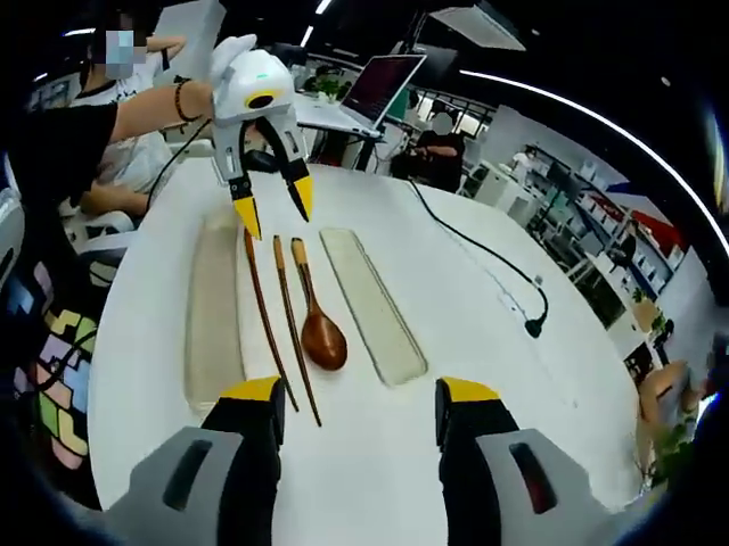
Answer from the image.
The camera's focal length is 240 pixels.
**Roughly how far is point (406,456) from the laptop screen located at (385,82) in the actual scene?
1. 73.9cm 2. 45.1cm**
1

**When you look at this photo, can you tell me which of the two, point (475,110) or the laptop screen located at (385,82), is positioned farther away from the camera that took it?
1. point (475,110) 2. the laptop screen located at (385,82)**
1

**How far is point (361,471) away from point (179,338)?
1. 33.1cm 2. 19.4cm 3. 56.5cm**
2

**How far off is point (199,331) from whoever took this picture?
1. 18.1cm 2. 31.4cm**
1

**Q: distance between point (475,405) and point (475,110)?
1. 1333.4cm 2. 607.8cm 3. 2925.3cm**
2

